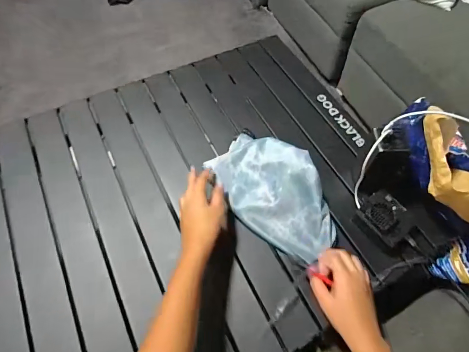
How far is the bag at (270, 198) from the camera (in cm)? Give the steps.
Endpoints: (239, 134), (331, 246)
Real size ≈ 24.3 cm
Size in pixels = sqrt((331 - 239)^2 + (246 - 134)^2) = 145 px
Focal length ≈ 340 px
Depth = focal length * real size / size in pixels = 340 * 24.3 / 145 = 57.0 cm
